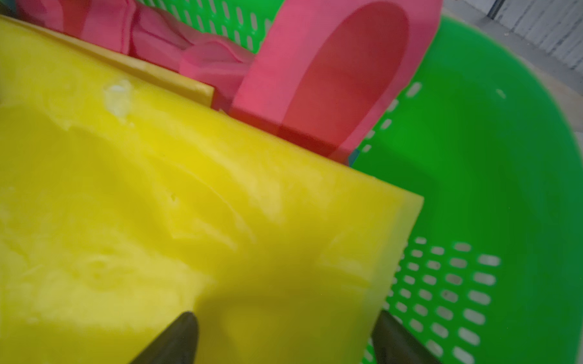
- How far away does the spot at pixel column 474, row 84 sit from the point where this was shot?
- 9.3 cm
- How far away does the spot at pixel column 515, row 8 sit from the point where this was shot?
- 19.7 cm
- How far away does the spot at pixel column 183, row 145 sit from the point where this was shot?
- 10.1 cm
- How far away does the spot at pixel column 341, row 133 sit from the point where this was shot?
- 12.5 cm
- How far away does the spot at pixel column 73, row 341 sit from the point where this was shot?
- 10.1 cm
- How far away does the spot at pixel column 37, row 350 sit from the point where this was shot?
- 10.0 cm
